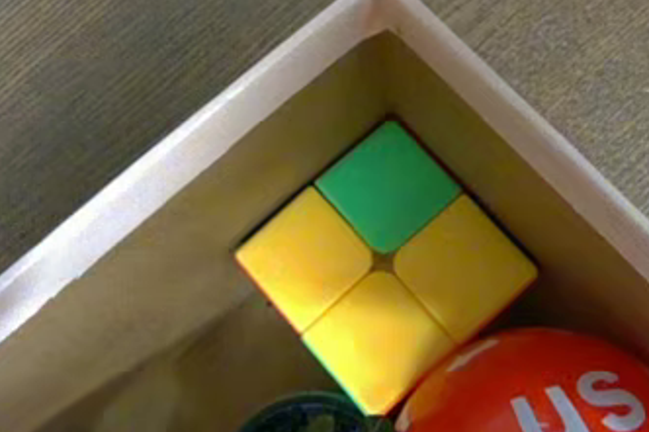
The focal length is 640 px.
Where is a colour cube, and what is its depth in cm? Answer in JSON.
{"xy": [382, 260], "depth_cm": 14.4}
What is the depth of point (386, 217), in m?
0.145
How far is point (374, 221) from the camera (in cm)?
14.5
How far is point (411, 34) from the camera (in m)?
0.107
